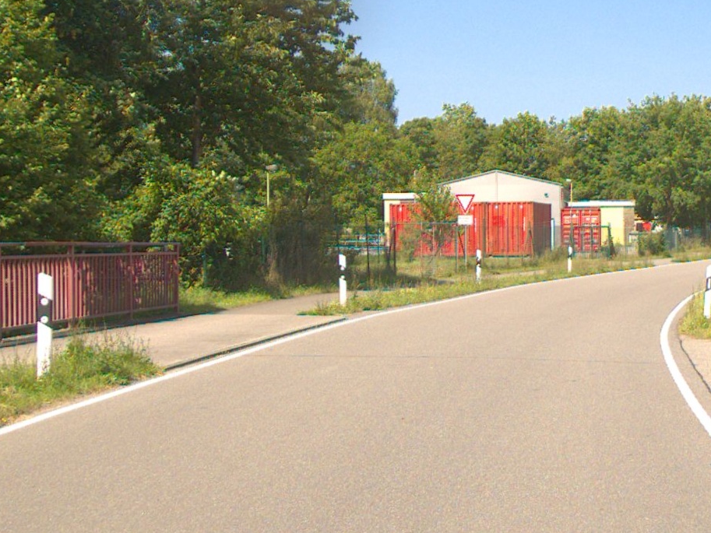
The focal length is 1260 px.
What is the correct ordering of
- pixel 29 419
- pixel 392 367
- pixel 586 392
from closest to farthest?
pixel 29 419 → pixel 586 392 → pixel 392 367

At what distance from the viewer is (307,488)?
25.2ft

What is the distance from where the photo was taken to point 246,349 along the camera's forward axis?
16718 mm

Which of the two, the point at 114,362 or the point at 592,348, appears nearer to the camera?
the point at 114,362

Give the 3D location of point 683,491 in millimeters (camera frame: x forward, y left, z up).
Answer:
(7487, -1983, -1305)

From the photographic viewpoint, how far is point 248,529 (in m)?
6.63

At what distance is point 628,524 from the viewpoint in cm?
662

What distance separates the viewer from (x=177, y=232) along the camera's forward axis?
27.9 metres

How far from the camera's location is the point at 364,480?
788cm

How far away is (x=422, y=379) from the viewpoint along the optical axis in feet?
43.2

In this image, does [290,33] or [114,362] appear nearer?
[114,362]

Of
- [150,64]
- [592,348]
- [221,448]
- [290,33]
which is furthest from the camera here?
[290,33]

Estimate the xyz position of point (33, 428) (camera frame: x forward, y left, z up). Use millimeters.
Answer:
(10253, 2479, -1196)

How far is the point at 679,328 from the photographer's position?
22382mm

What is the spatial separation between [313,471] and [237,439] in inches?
58.1

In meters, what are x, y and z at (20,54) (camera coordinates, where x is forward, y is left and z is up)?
(19.90, 5.06, 3.09)

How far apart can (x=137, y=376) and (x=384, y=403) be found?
306 cm

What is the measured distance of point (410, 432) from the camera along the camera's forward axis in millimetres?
9708

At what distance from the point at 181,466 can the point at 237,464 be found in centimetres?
36

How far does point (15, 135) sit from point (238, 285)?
11754 mm

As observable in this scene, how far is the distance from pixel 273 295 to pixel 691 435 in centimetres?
2050

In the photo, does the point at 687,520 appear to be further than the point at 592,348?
No

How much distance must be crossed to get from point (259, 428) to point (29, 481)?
242 centimetres
